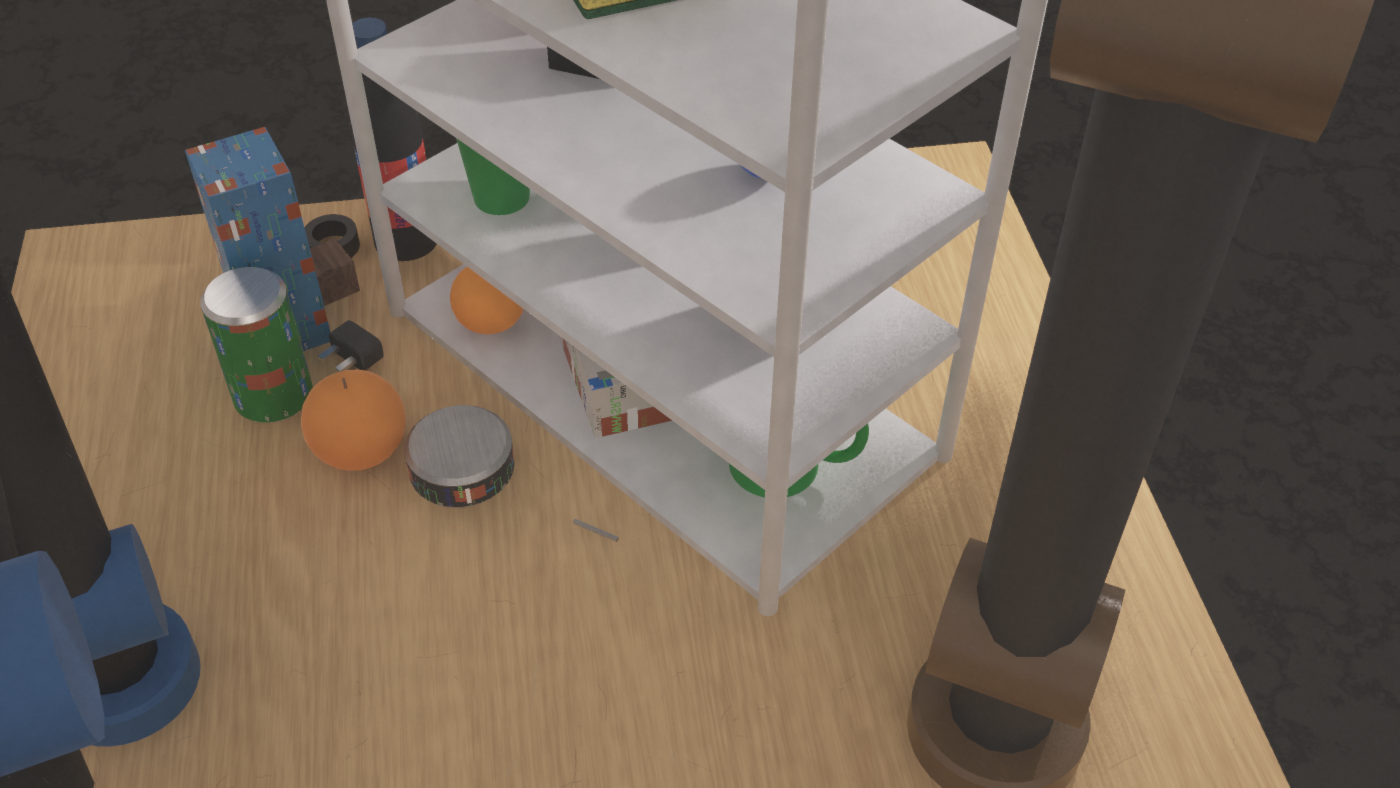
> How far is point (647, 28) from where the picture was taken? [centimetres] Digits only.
90
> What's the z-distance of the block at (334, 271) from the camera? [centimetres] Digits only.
129
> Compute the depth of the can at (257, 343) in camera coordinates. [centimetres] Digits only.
114
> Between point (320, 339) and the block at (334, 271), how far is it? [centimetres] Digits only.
6
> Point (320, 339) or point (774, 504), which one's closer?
point (774, 504)
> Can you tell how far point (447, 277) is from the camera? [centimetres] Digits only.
132
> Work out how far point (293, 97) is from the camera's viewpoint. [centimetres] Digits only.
303
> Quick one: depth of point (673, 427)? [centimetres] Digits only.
120
